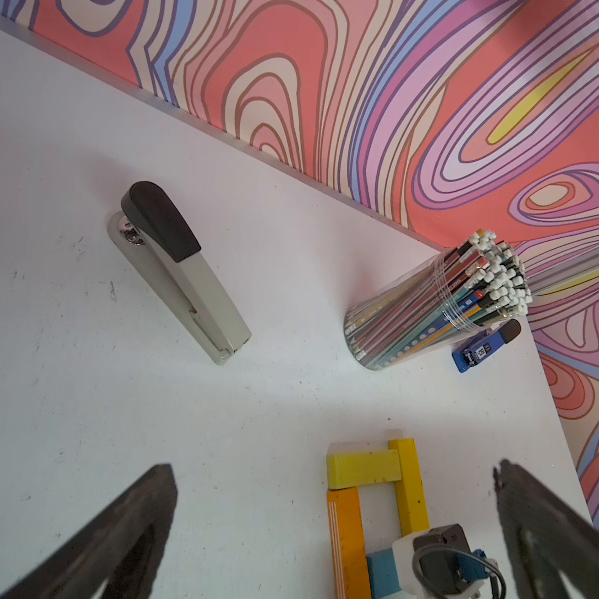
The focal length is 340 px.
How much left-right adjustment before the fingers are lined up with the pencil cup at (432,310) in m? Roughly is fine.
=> The TCP must translate sideways to align with the pencil cup at (432,310), by 0.09 meters to the right.
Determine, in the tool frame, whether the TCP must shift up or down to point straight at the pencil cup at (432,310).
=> To aim directly at the pencil cup at (432,310), the end effector must shift, in its own frame, down.
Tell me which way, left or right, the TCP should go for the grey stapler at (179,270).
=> The grey stapler at (179,270) lies to the gripper's left.
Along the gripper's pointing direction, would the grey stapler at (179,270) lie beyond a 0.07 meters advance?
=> yep
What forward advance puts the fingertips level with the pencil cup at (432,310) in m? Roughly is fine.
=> For the fingertips to be even with the pencil cup at (432,310), the arm must advance 0.21 meters.
